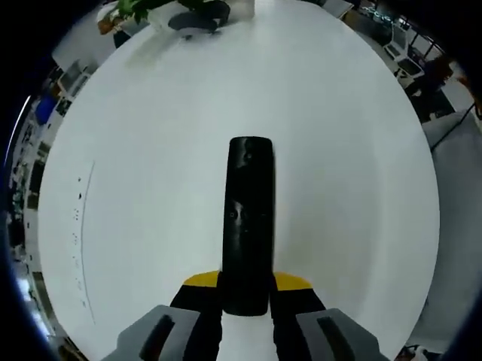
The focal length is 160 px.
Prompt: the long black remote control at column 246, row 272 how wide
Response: 3.7 cm

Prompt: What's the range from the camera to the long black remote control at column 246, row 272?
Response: 10.6 cm

